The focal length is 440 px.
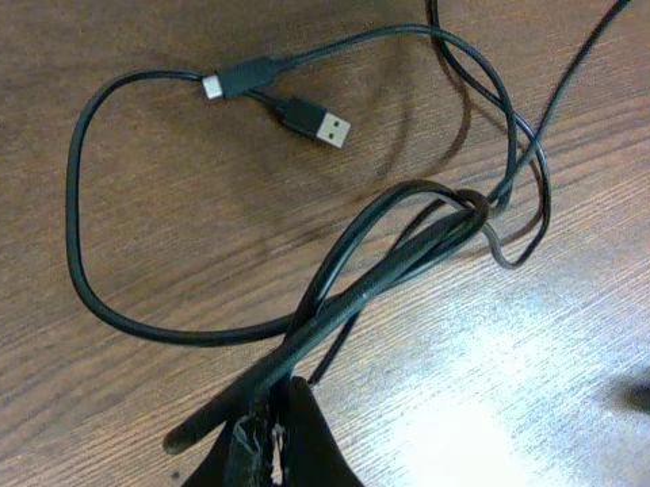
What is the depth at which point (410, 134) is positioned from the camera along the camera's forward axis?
0.23 meters

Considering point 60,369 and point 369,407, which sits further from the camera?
point 369,407

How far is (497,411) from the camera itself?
9.09 inches

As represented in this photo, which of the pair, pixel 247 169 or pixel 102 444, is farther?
pixel 247 169

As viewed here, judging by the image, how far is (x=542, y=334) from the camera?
0.25m

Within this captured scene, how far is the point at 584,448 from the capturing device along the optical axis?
252 mm

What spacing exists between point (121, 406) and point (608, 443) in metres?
0.26

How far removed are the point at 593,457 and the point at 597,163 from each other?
170 mm

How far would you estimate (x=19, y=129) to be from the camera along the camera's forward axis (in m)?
0.16

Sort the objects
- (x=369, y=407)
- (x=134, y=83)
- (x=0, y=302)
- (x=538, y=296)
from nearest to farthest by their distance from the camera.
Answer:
(x=0, y=302) < (x=134, y=83) < (x=369, y=407) < (x=538, y=296)

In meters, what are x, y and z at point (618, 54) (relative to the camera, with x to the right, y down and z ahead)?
(0.186, -0.120, 0.294)

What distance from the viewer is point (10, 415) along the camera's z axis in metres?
0.15

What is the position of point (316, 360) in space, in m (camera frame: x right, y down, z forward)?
(-0.004, 0.052, 0.194)

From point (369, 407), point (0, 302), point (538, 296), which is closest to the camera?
point (0, 302)

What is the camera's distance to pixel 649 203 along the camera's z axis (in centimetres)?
29.2

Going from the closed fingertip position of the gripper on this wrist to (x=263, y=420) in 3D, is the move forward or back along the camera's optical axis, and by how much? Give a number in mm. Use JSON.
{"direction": "back", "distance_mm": 24}

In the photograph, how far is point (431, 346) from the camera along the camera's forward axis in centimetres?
21.9

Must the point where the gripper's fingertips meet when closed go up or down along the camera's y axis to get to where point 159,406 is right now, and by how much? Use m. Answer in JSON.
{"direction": "down", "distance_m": 0.030}

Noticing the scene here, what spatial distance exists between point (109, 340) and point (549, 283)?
8.88 inches

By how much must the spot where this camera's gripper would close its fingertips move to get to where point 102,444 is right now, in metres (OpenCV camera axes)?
(-0.074, 0.042, 0.062)

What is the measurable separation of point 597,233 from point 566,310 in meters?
0.05

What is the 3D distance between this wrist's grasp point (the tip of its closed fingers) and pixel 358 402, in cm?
11.5

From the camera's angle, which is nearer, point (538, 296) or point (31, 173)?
point (31, 173)

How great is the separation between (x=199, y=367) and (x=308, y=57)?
14.7 cm

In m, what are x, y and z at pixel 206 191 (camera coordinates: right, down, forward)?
(-0.050, -0.022, 0.182)

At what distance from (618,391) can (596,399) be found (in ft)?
0.06

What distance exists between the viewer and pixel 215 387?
176mm
